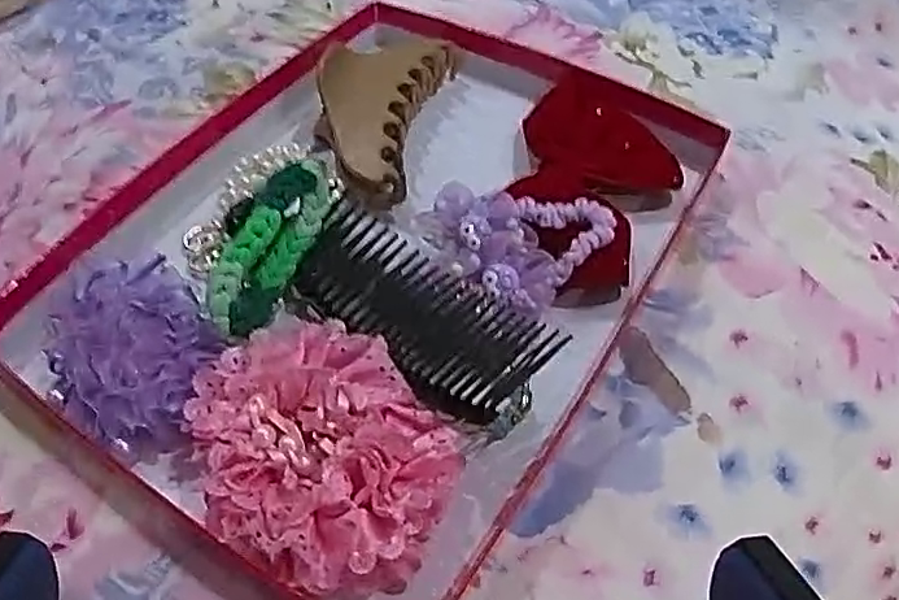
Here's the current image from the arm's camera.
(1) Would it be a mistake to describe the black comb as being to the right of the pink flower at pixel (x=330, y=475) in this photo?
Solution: no
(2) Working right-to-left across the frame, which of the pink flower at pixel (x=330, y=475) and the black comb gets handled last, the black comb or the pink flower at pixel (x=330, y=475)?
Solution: the pink flower
